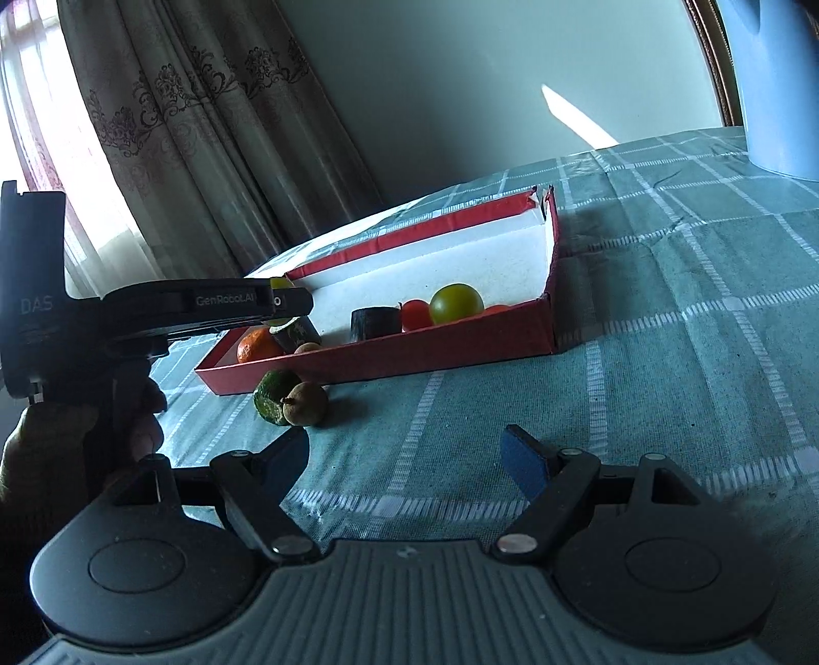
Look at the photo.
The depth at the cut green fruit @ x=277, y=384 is 25.2 cm.
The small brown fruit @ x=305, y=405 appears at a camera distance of 22.7 cm.
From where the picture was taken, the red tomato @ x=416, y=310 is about 25.7 cm away.
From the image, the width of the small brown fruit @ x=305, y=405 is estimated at 3.1 cm.
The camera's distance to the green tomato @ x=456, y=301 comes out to 22.9 cm.
